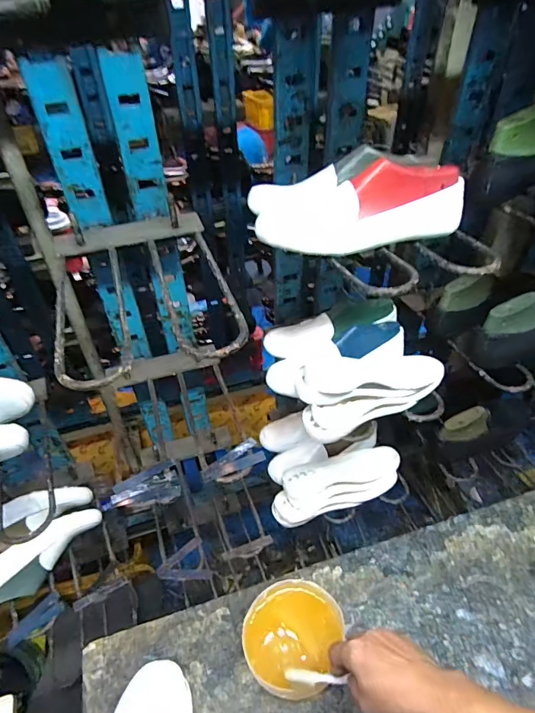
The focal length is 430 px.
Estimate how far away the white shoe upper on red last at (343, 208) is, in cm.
53.0
